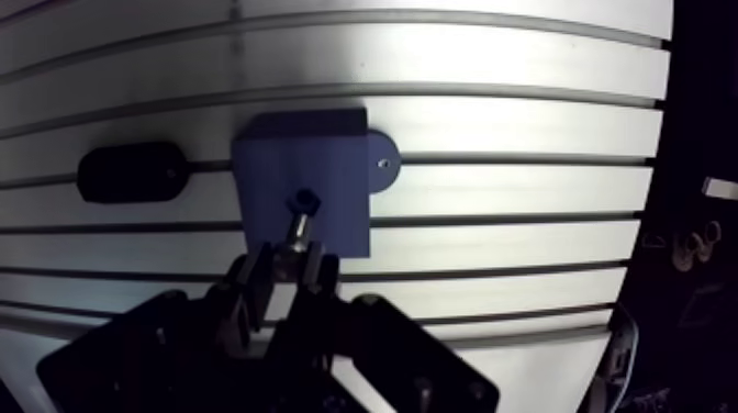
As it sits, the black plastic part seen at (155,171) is 1.8 cm tall.
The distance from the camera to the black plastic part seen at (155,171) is 28.2 cm.
